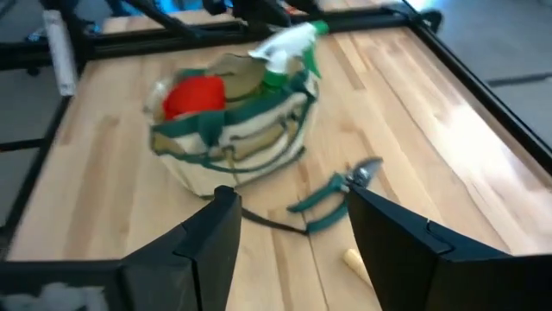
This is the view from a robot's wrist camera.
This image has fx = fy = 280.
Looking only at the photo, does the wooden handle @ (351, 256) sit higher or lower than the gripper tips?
Lower.
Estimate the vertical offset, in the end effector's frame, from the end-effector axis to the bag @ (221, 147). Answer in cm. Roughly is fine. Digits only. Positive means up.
-4
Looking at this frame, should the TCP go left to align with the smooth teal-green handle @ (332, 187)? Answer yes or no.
No.
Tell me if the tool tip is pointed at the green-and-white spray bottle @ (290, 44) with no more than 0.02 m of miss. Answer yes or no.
No.
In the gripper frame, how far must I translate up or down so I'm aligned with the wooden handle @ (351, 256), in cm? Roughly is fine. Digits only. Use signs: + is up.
-17
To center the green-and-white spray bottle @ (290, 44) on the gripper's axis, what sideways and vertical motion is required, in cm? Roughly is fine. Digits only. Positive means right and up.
(1, 6)
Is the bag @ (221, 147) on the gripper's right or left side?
left
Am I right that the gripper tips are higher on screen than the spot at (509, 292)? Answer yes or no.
Yes.
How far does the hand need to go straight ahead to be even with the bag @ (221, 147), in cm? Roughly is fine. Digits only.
17
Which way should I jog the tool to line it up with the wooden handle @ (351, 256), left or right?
right
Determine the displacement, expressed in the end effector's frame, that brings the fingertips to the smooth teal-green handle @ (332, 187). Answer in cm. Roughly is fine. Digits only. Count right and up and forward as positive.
(7, -12, 24)
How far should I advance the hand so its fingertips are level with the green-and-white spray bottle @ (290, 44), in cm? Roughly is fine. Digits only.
22
